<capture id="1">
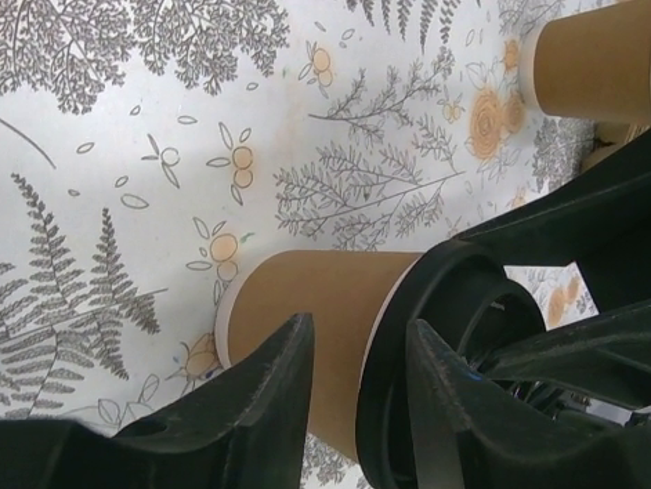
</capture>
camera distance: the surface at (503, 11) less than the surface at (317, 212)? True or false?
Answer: False.
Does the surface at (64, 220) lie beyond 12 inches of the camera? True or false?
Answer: False.
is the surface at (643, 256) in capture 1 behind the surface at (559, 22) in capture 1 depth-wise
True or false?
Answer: False.
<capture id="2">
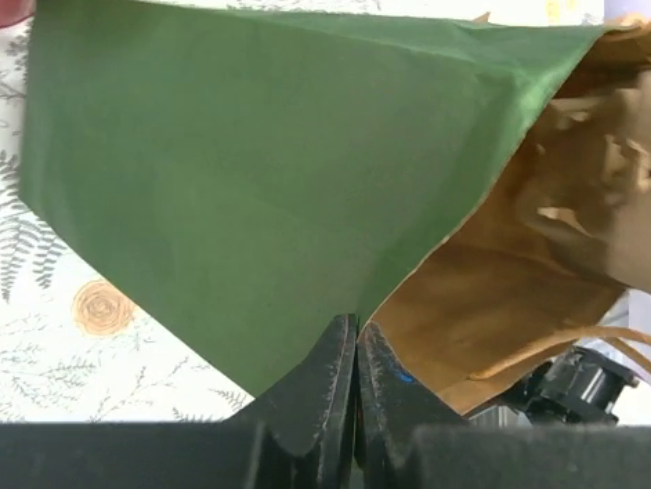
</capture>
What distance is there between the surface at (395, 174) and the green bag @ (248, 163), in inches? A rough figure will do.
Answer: Best guess: 2 inches.
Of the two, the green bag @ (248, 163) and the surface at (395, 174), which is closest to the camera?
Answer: The surface at (395, 174), it seems.
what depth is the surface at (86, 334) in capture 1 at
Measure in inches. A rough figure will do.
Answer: That's 7 inches.
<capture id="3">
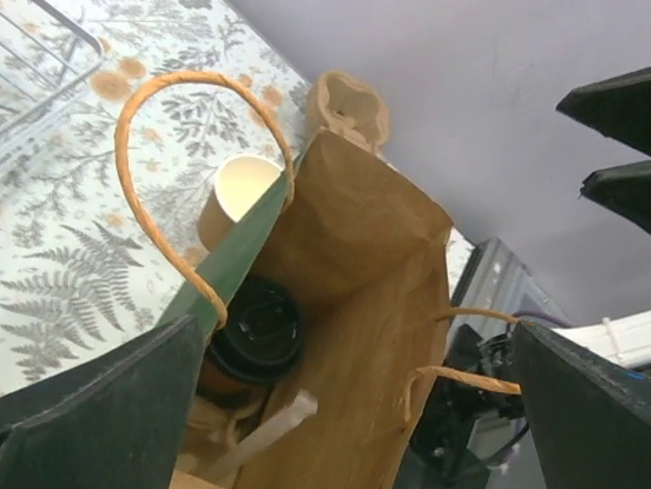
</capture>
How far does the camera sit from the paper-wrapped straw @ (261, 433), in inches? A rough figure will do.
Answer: Approximately 16 inches.
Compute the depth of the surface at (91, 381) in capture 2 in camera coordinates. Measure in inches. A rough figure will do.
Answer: Around 15 inches.
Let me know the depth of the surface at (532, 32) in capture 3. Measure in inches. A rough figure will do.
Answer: It's about 25 inches away.
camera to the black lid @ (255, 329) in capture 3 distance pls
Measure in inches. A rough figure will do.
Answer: 16 inches from the camera.
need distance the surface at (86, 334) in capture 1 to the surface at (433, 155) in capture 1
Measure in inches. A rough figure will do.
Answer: I'd say 8 inches.
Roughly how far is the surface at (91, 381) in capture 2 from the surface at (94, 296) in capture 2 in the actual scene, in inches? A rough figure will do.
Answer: About 2 inches.
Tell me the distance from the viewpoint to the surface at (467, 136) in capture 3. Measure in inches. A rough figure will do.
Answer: The camera is 30 inches from the surface at (467, 136) in capture 3.
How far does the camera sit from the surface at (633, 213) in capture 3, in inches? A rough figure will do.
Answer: The surface at (633, 213) in capture 3 sits about 8 inches away.
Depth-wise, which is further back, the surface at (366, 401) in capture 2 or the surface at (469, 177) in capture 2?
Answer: The more distant is the surface at (469, 177) in capture 2.
